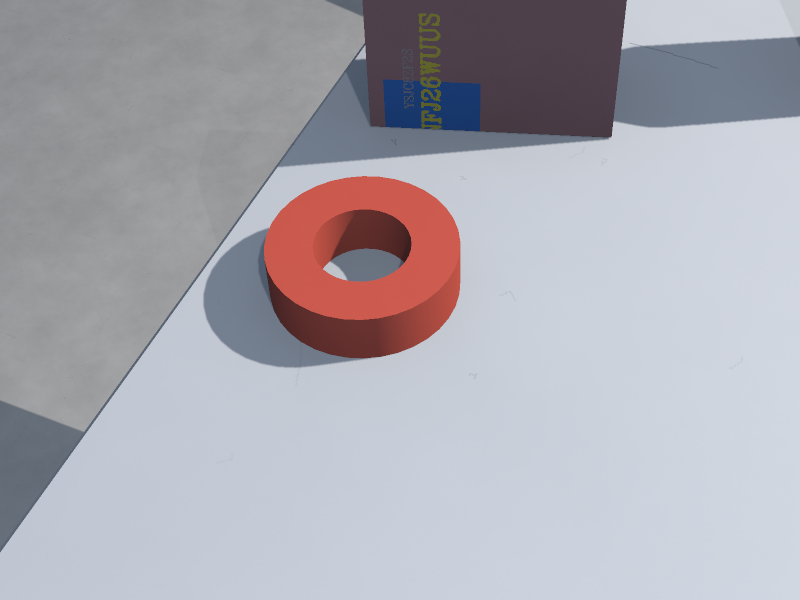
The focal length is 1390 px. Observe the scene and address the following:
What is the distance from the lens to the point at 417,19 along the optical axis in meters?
0.473

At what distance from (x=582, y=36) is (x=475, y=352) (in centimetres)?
11.6

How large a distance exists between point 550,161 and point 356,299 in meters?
0.106

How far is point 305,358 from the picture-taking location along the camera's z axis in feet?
1.453

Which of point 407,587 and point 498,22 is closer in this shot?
point 407,587

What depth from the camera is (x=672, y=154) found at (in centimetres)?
49.9

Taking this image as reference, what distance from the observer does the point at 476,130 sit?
0.509 metres

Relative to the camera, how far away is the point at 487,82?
0.491 meters

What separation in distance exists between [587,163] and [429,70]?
6.6 centimetres

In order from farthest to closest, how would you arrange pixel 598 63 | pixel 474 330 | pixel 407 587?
pixel 598 63 → pixel 474 330 → pixel 407 587

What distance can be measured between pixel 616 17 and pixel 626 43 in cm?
7.8

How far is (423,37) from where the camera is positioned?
0.479 metres

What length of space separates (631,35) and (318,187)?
6.12 inches

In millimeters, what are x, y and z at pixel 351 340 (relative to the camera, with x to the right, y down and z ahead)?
(-15, 13, 436)

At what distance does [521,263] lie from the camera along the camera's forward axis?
467mm

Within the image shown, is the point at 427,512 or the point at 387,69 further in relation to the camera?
the point at 387,69

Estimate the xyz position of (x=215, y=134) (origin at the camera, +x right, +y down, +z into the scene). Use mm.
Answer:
(-246, -221, 1852)

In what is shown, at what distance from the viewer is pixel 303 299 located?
43.4 cm

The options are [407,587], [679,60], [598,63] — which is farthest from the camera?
[679,60]

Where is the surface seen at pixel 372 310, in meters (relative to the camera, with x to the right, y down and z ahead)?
(-0.009, 0.003, 0.430)

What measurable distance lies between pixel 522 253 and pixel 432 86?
72mm

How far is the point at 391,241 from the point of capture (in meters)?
0.467
